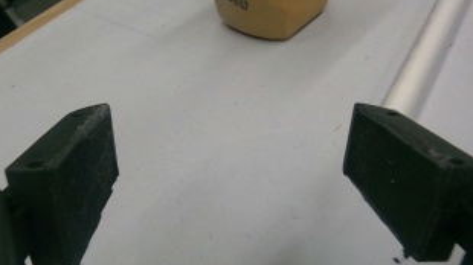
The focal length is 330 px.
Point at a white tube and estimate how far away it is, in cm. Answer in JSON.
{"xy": [408, 90], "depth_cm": 17.6}
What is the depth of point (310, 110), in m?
0.185
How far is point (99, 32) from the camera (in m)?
0.313
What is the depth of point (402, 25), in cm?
21.2
